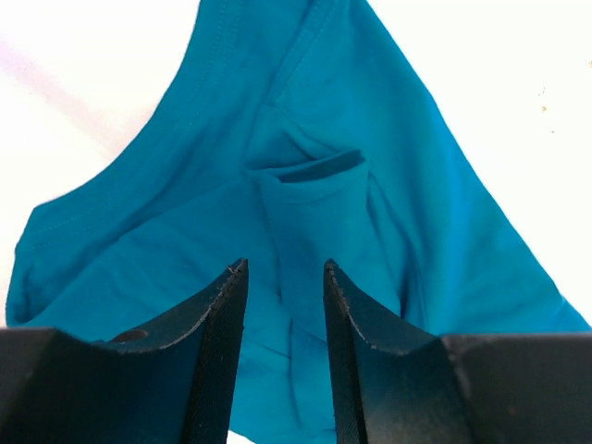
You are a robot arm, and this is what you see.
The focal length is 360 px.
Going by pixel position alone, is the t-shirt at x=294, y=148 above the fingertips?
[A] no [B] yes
[B]
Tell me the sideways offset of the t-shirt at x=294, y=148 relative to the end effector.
right by 5 millimeters
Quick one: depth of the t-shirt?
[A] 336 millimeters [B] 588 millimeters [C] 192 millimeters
[C]
